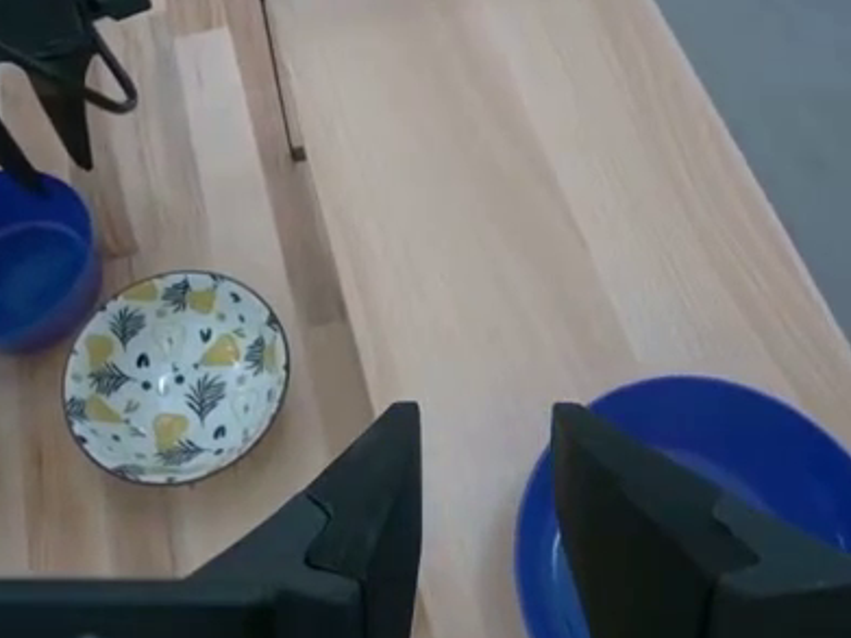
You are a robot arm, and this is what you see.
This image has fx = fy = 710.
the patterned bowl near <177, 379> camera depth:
423mm
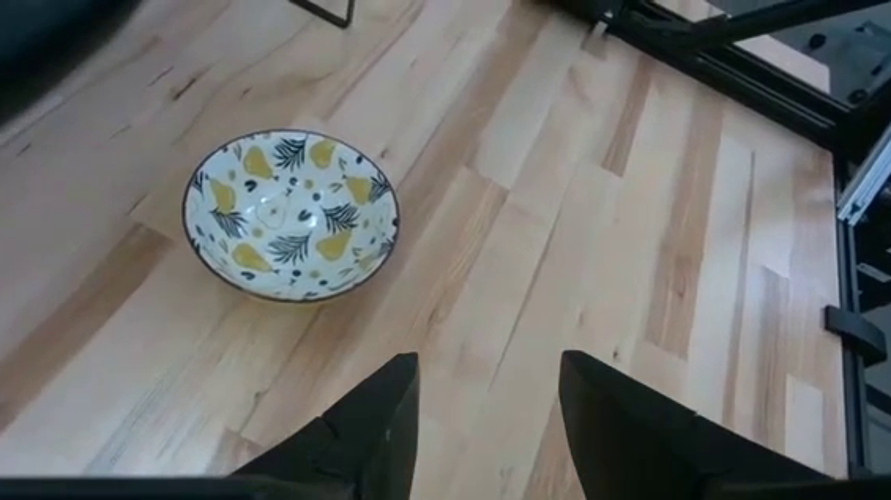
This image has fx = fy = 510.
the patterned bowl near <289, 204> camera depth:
343mm
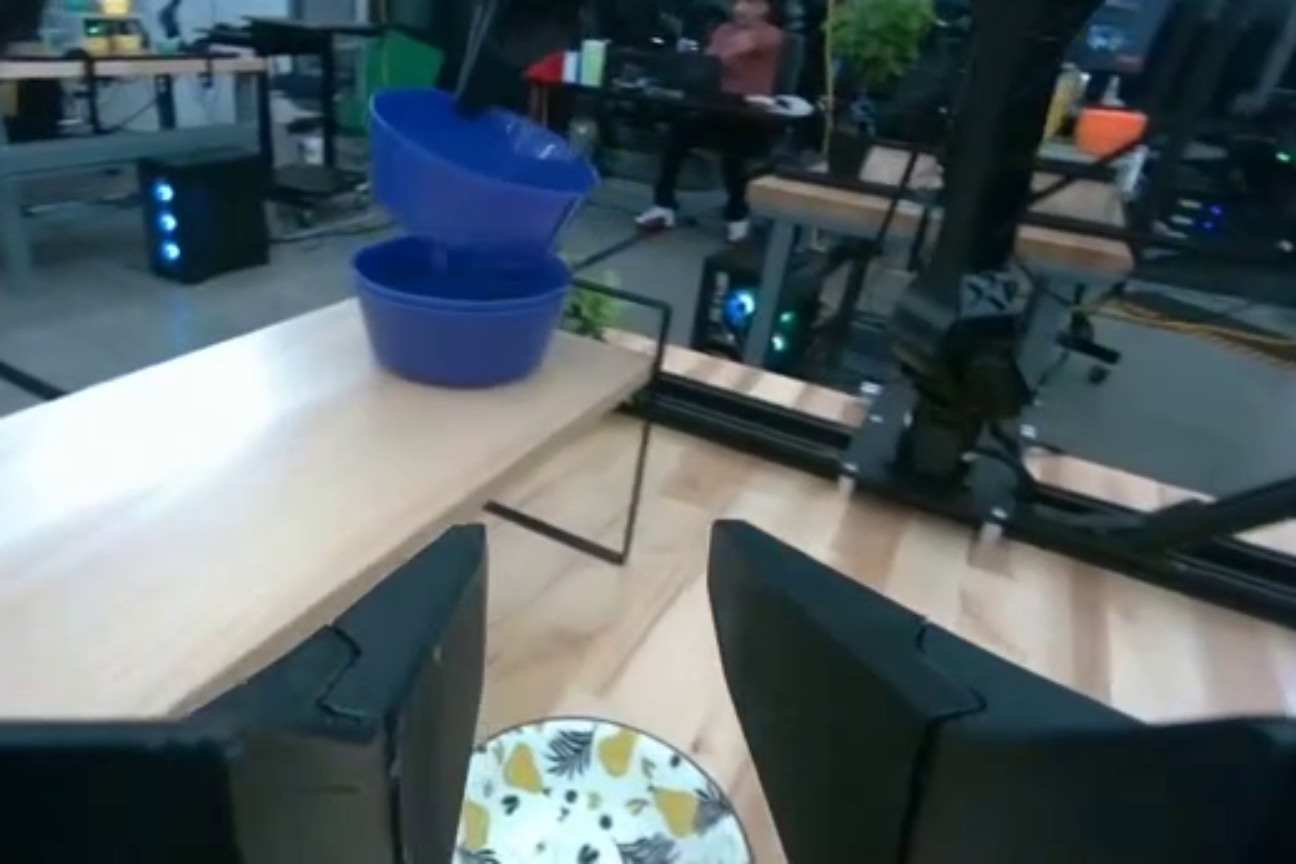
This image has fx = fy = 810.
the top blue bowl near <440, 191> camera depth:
391mm
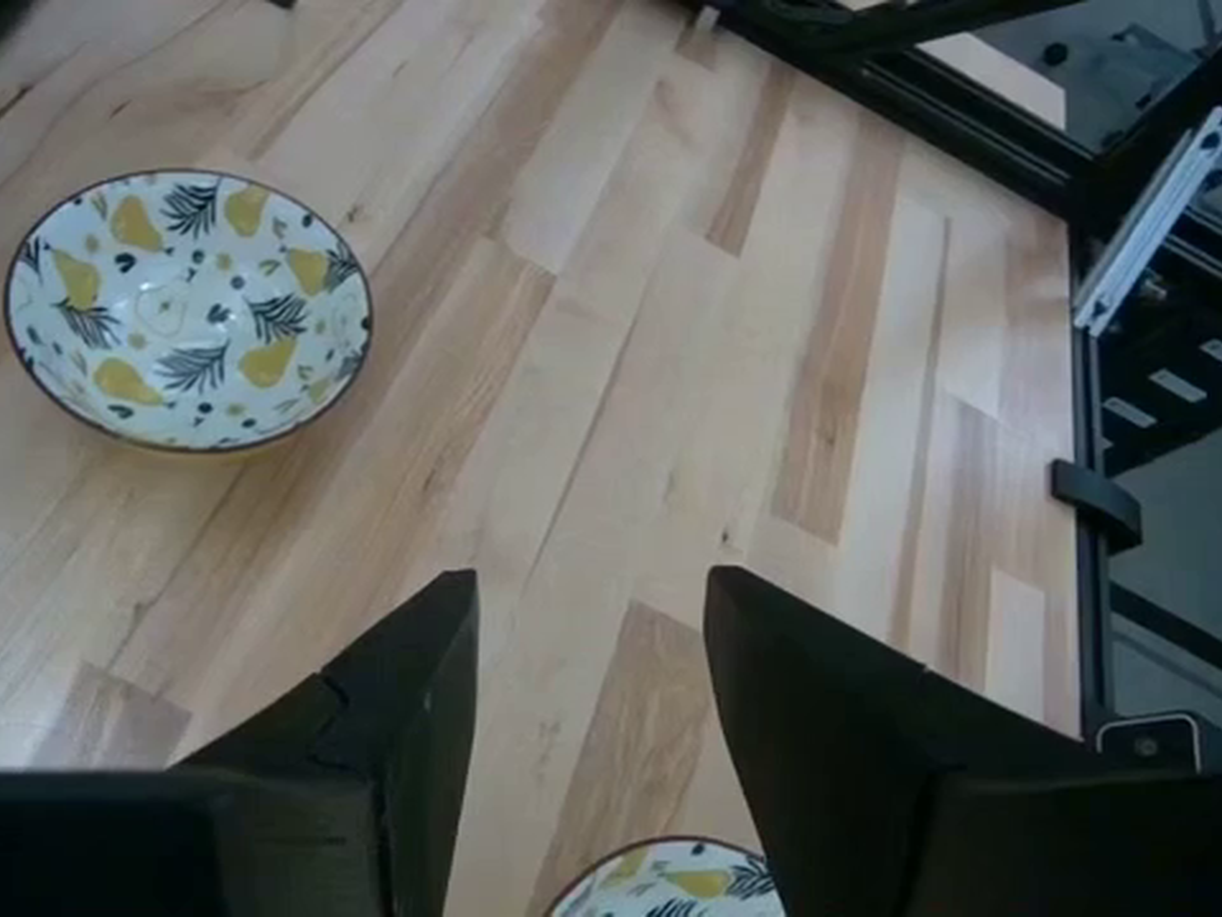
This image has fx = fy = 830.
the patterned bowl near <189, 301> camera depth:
334mm
